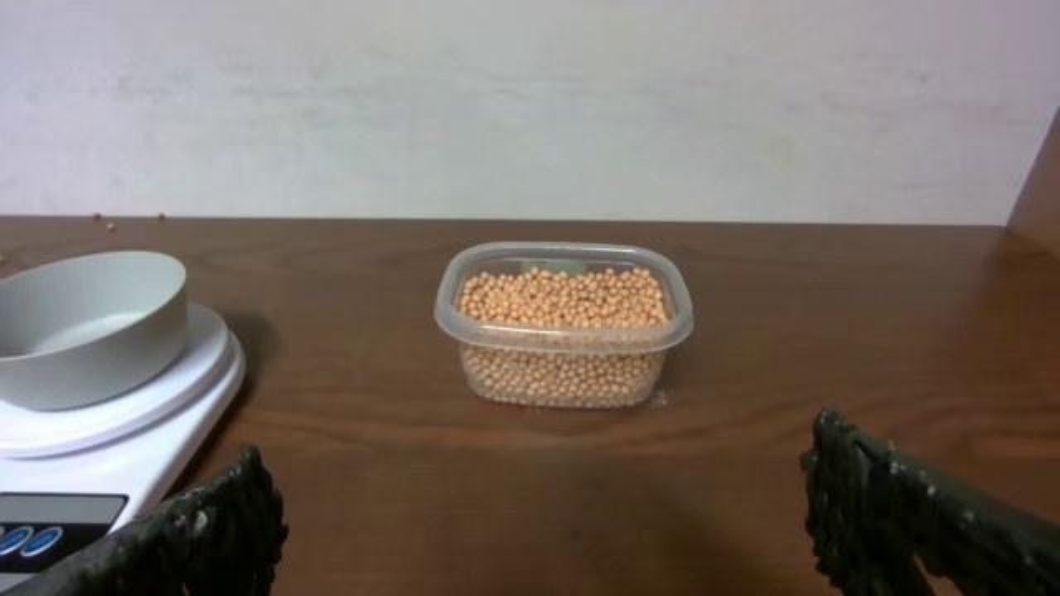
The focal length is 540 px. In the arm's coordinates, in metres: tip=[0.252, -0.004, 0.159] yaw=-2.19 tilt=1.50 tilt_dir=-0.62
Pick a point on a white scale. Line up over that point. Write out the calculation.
White scale: pixel (93, 457)
Where the gripper would land: below the picture
Gap right in the picture ≈ -0.230 m
Gap up in the picture ≈ 0.140 m
Picture right, in the arm's axes = (cos(yaw), sin(yaw)) = (cos(-2.19), sin(-2.19)) = (-0.580, -0.814)
Picture up, in the arm's axes = (-sin(yaw), cos(yaw)) = (0.814, -0.580)
Move = gap right · picture right + gap up · picture up = -0.230 · (-0.580, -0.814) + 0.140 · (0.814, -0.580) = (0.247, 0.106) m
Target = tip + move = (0.252, -0.004) + (0.247, 0.106) = (0.499, 0.102) m
Distance to move = √(0.247² + 0.106²) = 0.269 m
Lined up before moving (within 0.02 m)? 0.269 ≥ 0.02, so no
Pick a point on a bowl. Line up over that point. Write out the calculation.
Bowl: pixel (93, 308)
Where the gripper would land: below the picture
Gap right in the picture ≈ -0.291 m
Gap up in the picture ≈ 0.241 m
Picture right, in the arm's axes = (cos(yaw), sin(yaw)) = (cos(-2.19), sin(-2.19)) = (-0.580, -0.814)
Picture up, in the arm's axes = (-sin(yaw), cos(yaw)) = (0.814, -0.580)
Move = gap right · picture right + gap up · picture up = -0.291 · (-0.580, -0.814) + 0.241 · (0.814, -0.580) = (0.365, 0.097) m
Target = tip + move = (0.252, -0.004) + (0.365, 0.097) = (0.617, 0.093) m
Distance to move = √(0.365² + 0.097²) = 0.378 m
Lined up before moving (within 0.02 m)? 0.378 ≥ 0.02, so no
